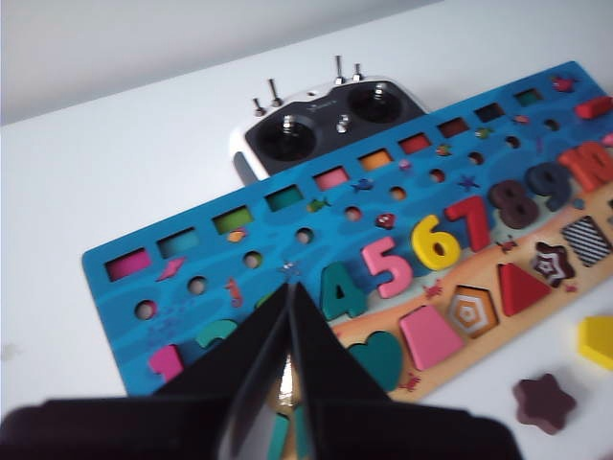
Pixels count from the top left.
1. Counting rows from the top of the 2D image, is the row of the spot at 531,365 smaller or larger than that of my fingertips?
The row number is larger for the spot at 531,365.
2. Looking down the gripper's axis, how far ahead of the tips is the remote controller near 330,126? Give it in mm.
Looks like 249 millimeters.
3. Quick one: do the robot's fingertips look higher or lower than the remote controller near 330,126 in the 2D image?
The robot's fingertips are lower in the 2D image.
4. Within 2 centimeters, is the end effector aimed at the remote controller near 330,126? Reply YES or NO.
YES
